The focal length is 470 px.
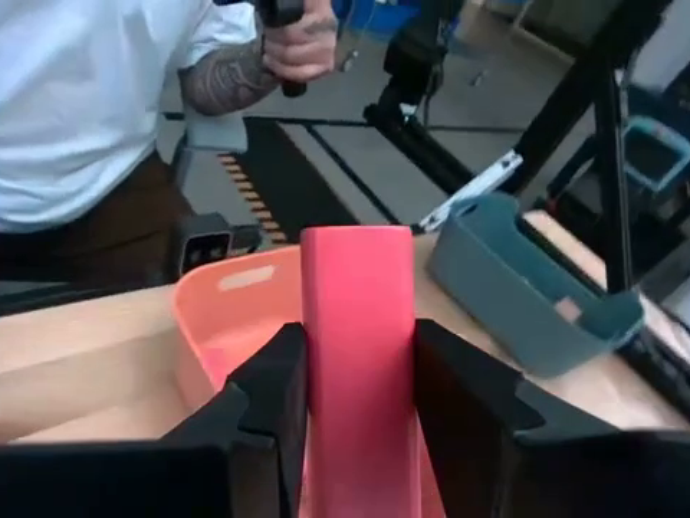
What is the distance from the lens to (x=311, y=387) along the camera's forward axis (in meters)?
0.09

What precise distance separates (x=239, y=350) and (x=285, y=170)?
187.8cm

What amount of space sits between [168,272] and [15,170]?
0.27 meters

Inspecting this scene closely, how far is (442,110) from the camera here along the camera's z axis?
11.058 feet

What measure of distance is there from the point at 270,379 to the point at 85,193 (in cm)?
60.0

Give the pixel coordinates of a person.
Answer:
(17, 100)

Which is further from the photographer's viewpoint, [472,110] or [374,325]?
[472,110]

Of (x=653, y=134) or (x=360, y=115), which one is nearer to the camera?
(x=653, y=134)

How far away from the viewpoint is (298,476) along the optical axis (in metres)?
0.08

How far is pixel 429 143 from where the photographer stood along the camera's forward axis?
0.77 meters

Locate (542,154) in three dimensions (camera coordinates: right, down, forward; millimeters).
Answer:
(244, -129, 596)

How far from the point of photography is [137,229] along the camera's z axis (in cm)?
67.4

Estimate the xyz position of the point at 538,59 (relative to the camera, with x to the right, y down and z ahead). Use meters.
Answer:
(2.025, -2.102, 5.055)

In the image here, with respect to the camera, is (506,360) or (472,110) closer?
(506,360)

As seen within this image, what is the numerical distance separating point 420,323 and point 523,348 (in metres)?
0.41

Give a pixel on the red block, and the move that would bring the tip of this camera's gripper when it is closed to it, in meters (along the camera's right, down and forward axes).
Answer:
(358, 331), offset (0.001, -0.004, -0.016)

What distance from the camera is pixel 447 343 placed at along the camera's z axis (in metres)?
0.09

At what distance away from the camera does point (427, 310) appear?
1.615 feet

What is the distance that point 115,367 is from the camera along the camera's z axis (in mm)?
307
